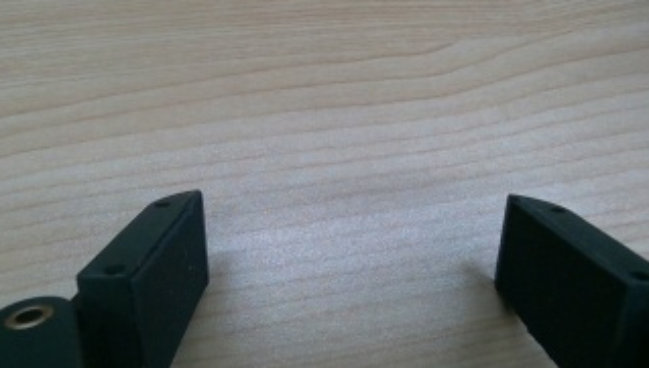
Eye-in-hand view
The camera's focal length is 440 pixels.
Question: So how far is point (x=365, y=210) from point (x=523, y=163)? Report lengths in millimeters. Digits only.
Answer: 49

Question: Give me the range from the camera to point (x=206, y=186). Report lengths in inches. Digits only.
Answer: 4.8

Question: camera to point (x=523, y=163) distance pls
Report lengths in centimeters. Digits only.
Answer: 12.9

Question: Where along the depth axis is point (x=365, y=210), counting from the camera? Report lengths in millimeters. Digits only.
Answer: 120

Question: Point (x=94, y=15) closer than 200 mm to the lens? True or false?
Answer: True

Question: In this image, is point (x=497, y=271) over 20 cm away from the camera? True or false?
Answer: False

